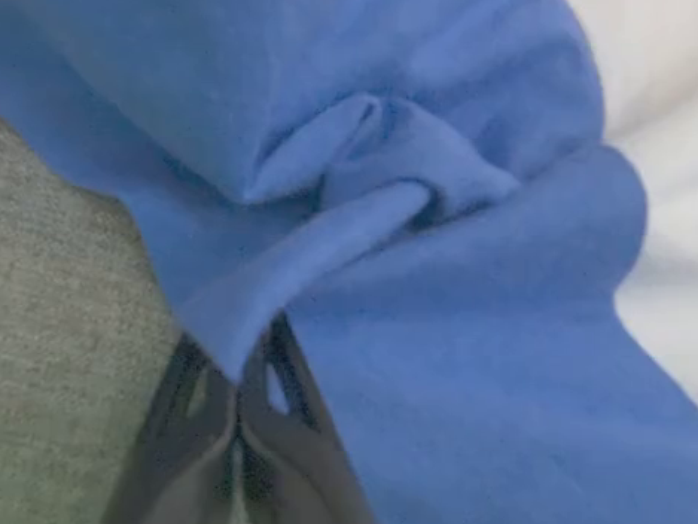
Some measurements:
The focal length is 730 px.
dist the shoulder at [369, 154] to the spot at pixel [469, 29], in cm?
3.9 cm
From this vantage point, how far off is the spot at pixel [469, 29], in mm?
149 mm
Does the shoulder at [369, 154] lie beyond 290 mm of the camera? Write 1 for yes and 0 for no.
0
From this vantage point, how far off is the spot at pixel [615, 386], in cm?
14.5 cm
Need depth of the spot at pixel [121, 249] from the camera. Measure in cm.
11.7 cm
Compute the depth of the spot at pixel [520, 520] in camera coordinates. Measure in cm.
12.7 cm
